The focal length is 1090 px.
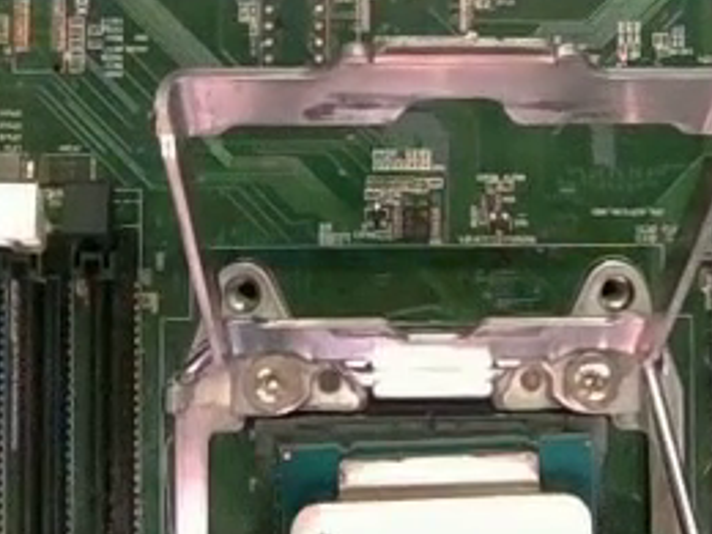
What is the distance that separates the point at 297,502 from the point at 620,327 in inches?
2.07

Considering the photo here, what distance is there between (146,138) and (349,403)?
0.164ft

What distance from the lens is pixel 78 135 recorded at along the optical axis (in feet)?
0.54

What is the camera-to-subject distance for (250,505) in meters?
0.17

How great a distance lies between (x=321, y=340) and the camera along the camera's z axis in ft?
0.52

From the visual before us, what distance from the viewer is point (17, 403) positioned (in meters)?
0.16

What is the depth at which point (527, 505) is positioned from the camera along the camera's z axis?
148 mm

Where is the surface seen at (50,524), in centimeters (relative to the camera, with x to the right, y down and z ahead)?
(-4.5, 3.8, 16.6)

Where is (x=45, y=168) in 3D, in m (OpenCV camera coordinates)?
(-0.047, -0.015, 0.164)

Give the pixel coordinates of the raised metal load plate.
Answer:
[455, 94]

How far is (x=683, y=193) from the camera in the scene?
0.538 feet

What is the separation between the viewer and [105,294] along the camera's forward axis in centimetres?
16.3

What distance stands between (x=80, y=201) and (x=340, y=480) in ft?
0.17

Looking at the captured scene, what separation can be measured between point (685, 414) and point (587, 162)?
1.59 inches

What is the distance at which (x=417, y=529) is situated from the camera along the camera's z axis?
151 millimetres
